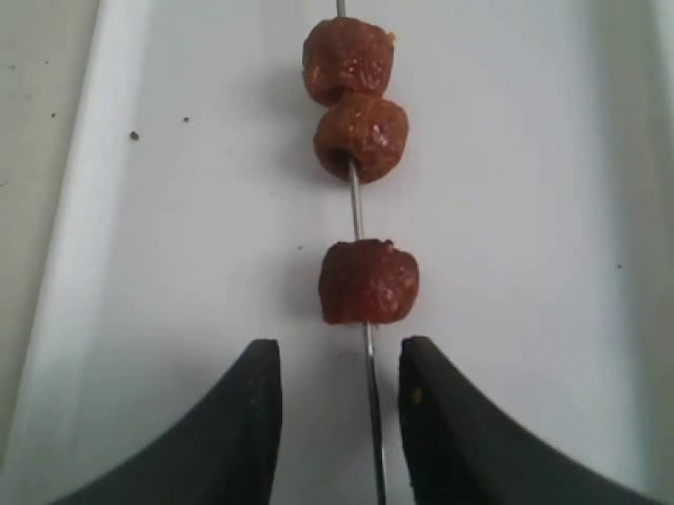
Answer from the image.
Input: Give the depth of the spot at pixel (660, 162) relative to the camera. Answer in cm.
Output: 12.0 centimetres
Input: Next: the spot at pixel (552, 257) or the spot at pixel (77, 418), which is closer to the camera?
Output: The spot at pixel (552, 257)
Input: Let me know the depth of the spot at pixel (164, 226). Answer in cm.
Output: 17.3 centimetres
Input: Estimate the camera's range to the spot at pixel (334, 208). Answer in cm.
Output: 15.2 centimetres
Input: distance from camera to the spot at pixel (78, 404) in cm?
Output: 16.5 centimetres
